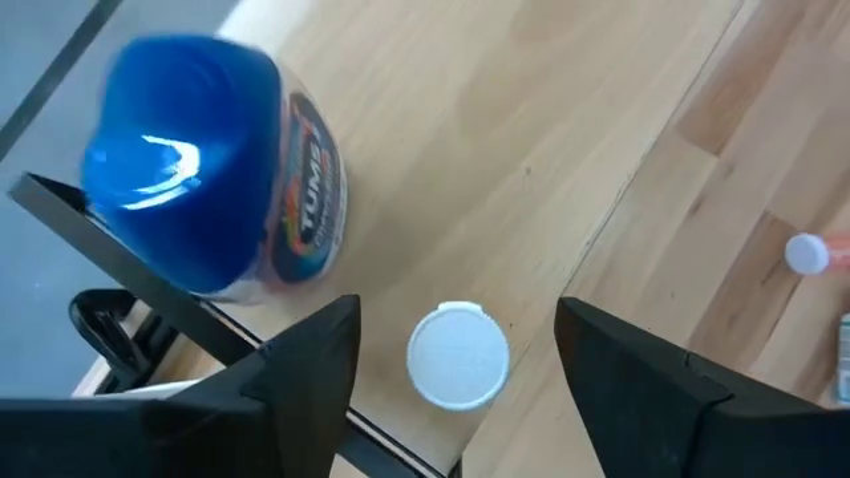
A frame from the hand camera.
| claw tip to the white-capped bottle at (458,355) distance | 1.0 cm. |
